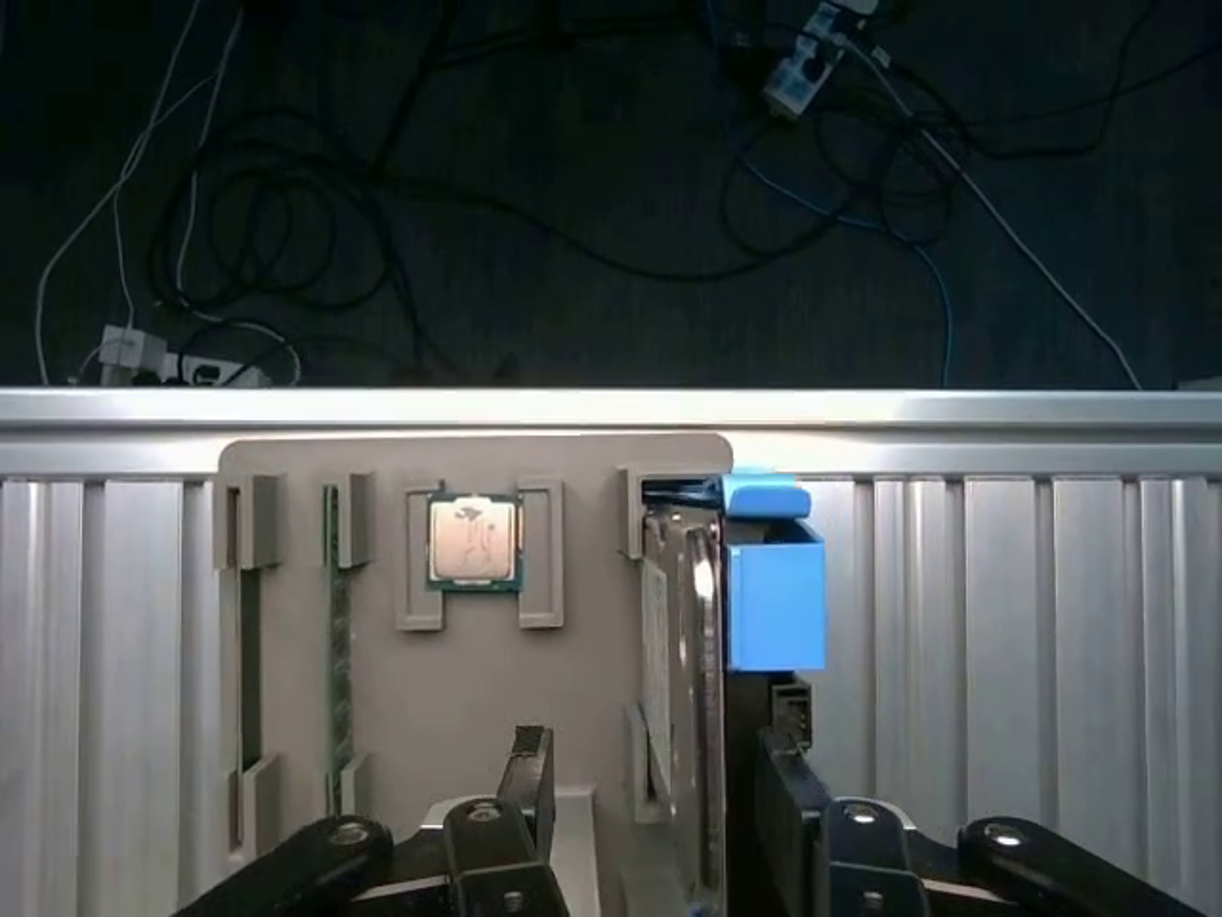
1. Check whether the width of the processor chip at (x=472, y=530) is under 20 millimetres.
No.
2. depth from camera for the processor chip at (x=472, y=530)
It's about 0.291 metres away.
